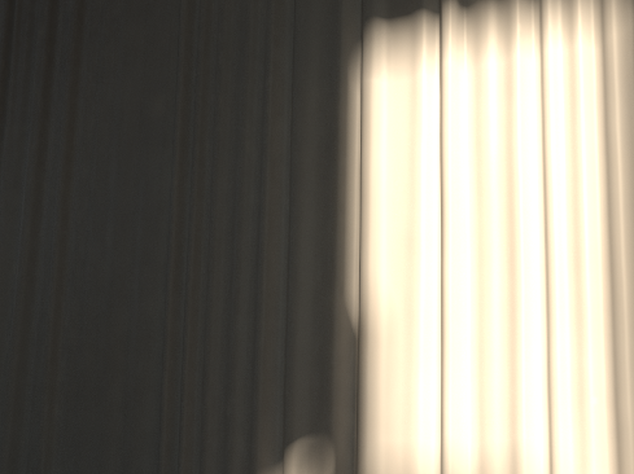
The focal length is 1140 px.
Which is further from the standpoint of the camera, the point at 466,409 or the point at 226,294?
the point at 226,294

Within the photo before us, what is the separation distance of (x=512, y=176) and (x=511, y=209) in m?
0.20

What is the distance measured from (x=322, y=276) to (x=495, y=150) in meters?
1.41

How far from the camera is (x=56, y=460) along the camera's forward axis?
858 cm

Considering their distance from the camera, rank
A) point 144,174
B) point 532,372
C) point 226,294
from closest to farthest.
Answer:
point 532,372 < point 226,294 < point 144,174

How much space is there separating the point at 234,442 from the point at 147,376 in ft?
3.06

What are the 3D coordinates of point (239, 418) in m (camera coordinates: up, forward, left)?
(-1.27, 7.85, 0.54)

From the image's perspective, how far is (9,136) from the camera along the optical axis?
9.49 meters

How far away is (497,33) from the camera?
761cm

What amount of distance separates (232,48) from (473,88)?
6.47 feet

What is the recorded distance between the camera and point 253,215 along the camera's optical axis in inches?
323

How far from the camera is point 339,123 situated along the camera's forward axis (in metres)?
7.97

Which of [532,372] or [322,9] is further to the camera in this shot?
[322,9]

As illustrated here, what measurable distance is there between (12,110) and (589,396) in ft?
17.7

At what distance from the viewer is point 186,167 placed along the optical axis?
8583 mm

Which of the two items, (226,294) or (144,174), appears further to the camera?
(144,174)

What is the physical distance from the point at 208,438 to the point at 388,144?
2384 millimetres

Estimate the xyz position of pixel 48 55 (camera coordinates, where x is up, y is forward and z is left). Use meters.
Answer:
(1.54, 9.49, 2.26)

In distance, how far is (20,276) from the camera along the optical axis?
29.7 feet

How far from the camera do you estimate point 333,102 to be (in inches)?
316

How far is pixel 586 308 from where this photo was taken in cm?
690

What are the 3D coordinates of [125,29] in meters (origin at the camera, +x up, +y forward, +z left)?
(1.67, 9.13, 1.54)

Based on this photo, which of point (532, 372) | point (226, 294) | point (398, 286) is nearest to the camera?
point (532, 372)
